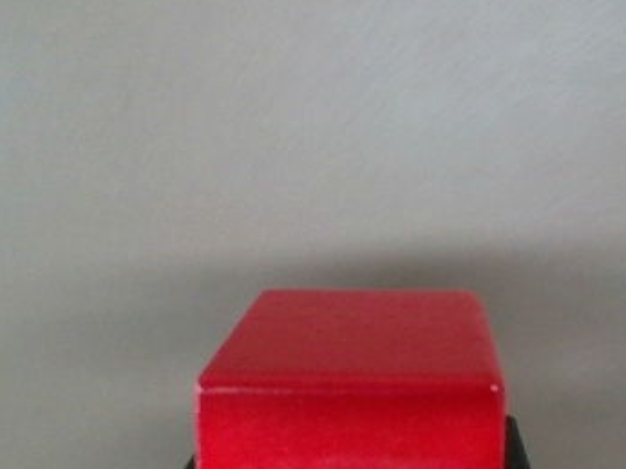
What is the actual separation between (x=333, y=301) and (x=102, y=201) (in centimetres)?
12.2

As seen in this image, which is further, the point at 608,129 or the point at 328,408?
the point at 608,129

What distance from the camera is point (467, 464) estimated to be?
0.11 meters

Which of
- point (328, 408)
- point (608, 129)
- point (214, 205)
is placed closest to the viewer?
point (328, 408)

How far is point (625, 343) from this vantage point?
22.0 cm

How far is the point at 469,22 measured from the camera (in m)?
0.22

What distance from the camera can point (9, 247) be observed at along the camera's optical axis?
256mm

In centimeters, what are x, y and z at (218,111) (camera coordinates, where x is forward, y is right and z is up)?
(23.8, -3.1, 4.1)

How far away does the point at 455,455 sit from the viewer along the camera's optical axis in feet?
0.37

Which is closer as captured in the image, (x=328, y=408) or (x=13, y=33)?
(x=328, y=408)

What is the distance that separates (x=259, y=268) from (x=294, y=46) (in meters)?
0.07

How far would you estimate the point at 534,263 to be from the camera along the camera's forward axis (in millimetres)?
223

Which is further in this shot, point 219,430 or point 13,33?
point 13,33

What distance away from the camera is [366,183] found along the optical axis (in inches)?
9.10

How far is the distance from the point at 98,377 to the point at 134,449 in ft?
0.09

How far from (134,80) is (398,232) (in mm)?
102

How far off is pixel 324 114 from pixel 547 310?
97 mm

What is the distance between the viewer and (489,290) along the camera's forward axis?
22.7 centimetres

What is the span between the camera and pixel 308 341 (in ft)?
0.43

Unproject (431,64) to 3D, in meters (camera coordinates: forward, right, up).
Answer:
(0.223, 0.039, 0.055)

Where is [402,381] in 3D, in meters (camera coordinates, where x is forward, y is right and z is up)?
(0.113, 0.015, -0.023)

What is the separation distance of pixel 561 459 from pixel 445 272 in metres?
0.07

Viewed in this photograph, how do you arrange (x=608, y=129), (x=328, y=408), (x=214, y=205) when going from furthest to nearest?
(x=214, y=205) > (x=608, y=129) > (x=328, y=408)
